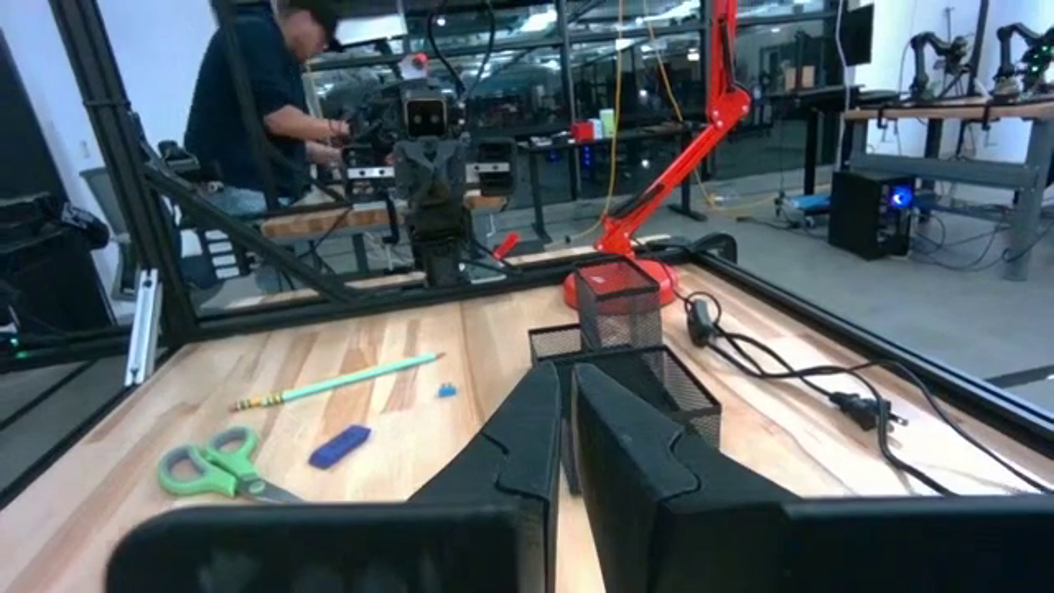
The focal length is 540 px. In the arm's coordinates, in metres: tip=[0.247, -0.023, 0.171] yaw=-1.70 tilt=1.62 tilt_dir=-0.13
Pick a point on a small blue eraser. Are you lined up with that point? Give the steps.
Small blue eraser: pixel (353, 437)
Going straight down, the gripper lands: below the picture
Offset right in the picture ~ -0.178 m
Offset up in the picture ~ 0.291 m
Picture right, in the arm's axes = (cos(yaw), sin(yaw)) = (cos(-1.70), sin(-1.70)) = (-0.129, -0.992)
Picture up, in the arm's axes = (-sin(yaw), cos(yaw)) = (0.992, -0.129)
Move = offset right * picture right + offset up * picture up = -0.178 * (-0.129, -0.992) + 0.291 * (0.992, -0.129) = (0.312, 0.139) m
Goal = tip + move = (0.247, -0.023) + (0.312, 0.139) = (0.559, 0.116) m
Length of the move = sqrt(0.312**2 + 0.139**2) = 0.342 m
Lined up (within 0.02 m)? 0.342 >= 0.02, so no
